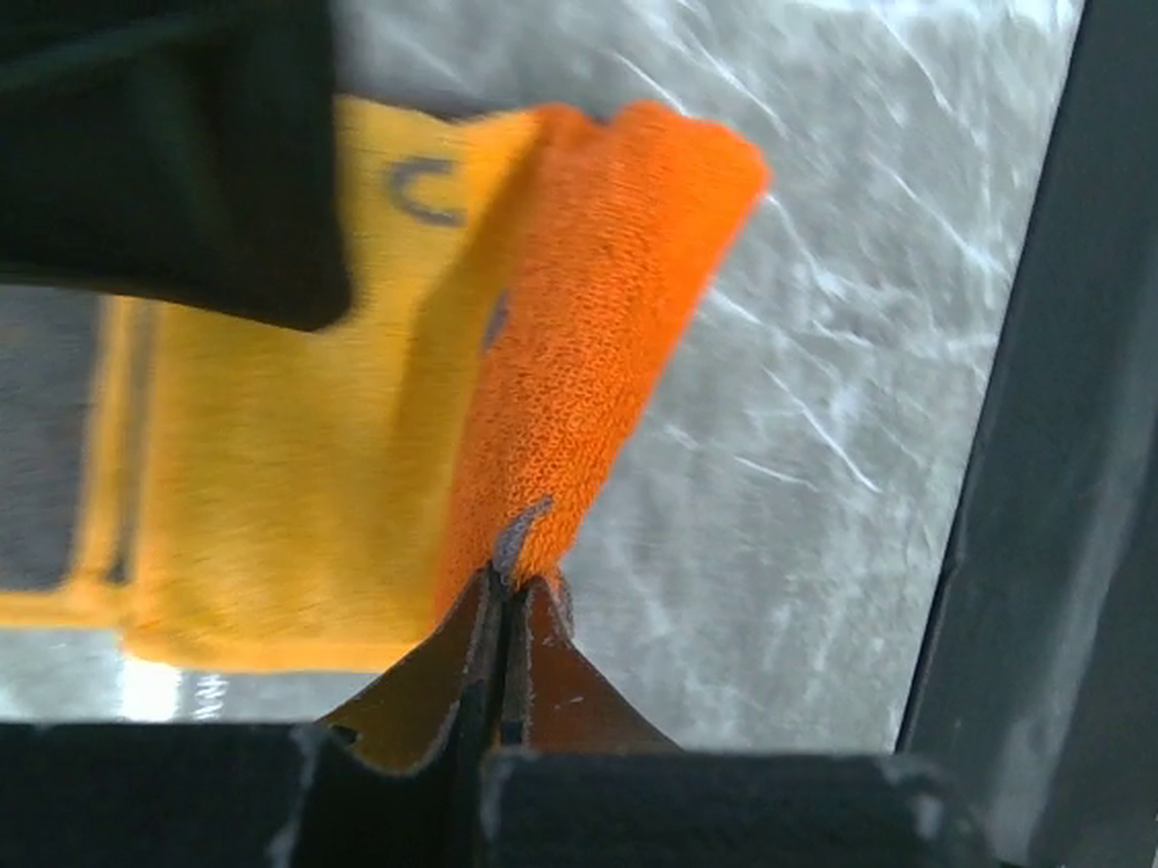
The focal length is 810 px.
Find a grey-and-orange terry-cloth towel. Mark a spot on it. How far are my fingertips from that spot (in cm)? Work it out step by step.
Where the fingertips would meet: pixel (515, 593), depth: about 14.9 cm
Grey-and-orange terry-cloth towel: pixel (311, 491), depth: about 17.7 cm
Ahead = object depth - fingertip depth = 17.7 - 14.9 = 2.8 cm
Right of the fingertips: about -4.6 cm
Down from the fingertips: about -1.9 cm
Straight-line distance = sqrt(ahead^2 + right^2 + down^2) = sqrt(2.8^2 + (-4.6)^2 + (-1.9)^2) = 5.7 cm
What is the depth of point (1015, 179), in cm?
22.8
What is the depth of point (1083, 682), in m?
0.271
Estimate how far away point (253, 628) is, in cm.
17.8
